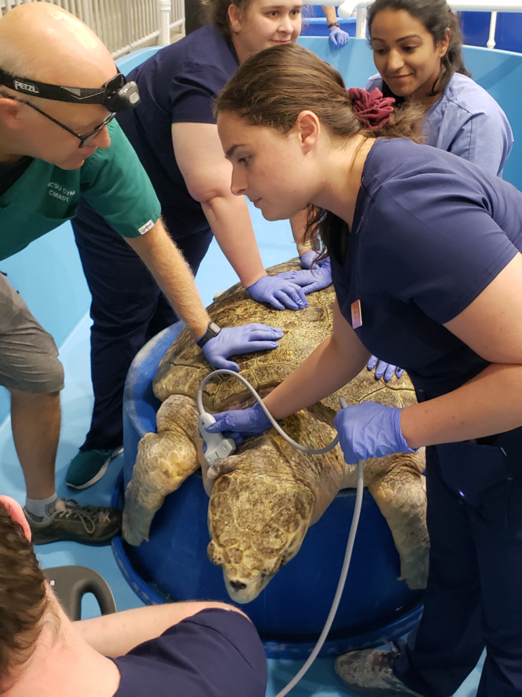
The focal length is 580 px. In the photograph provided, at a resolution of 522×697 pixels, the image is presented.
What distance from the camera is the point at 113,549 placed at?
1.80 meters

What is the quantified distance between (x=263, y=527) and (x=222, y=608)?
0.53 meters

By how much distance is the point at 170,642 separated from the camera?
70cm

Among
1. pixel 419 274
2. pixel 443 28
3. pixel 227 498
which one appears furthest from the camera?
pixel 443 28

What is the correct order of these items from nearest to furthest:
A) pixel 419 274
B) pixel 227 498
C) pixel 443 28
pixel 419 274, pixel 227 498, pixel 443 28

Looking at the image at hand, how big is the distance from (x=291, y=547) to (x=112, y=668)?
0.75 m

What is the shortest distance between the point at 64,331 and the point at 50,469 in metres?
1.15

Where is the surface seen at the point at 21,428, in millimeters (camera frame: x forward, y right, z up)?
(1670, -685, -228)

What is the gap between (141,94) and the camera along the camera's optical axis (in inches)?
69.1

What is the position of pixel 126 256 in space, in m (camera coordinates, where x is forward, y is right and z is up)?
(1.86, -0.43, 0.29)

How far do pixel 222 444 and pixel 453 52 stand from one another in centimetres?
132

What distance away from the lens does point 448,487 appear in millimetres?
1172

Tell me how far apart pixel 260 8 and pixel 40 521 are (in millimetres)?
1601

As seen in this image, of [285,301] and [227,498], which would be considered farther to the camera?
[285,301]

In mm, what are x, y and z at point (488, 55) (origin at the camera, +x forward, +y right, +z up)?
(4160, 1619, 2084)

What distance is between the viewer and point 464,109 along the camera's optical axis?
64.7 inches

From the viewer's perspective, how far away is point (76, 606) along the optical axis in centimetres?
88

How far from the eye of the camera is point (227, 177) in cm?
159

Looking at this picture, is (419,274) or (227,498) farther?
(227,498)

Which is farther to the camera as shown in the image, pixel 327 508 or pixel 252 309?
pixel 252 309

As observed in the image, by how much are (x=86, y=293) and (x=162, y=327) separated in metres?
0.79

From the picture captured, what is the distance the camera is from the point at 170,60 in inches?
65.7

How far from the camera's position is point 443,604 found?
4.18ft
